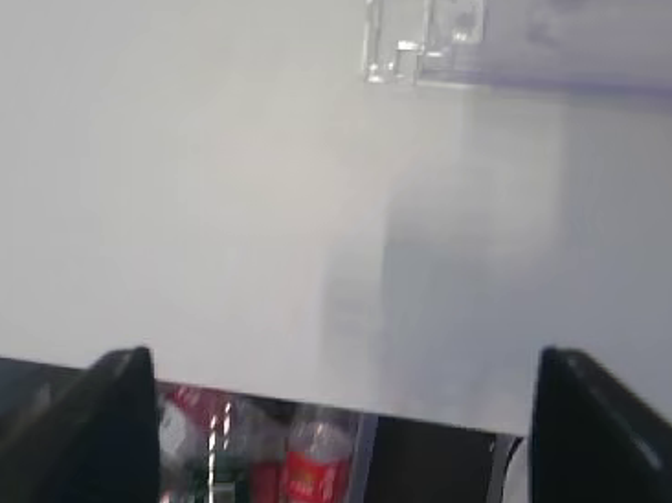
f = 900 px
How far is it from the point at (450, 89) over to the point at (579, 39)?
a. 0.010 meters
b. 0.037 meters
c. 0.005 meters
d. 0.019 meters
b. 0.037 meters
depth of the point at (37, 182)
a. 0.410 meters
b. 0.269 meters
b. 0.269 meters
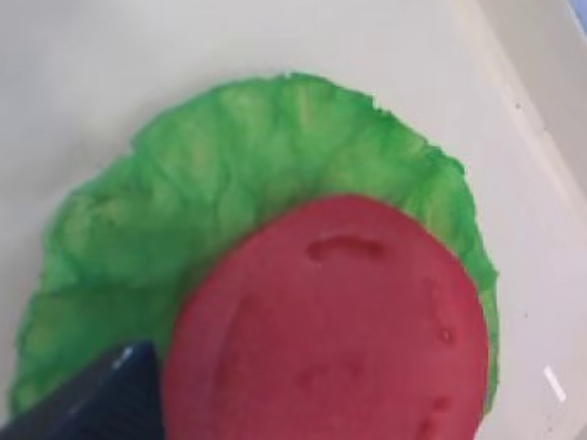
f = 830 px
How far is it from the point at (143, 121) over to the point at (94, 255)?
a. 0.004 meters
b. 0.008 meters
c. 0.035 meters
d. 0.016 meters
c. 0.035 meters
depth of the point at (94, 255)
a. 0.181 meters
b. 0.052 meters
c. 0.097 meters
a. 0.181 meters
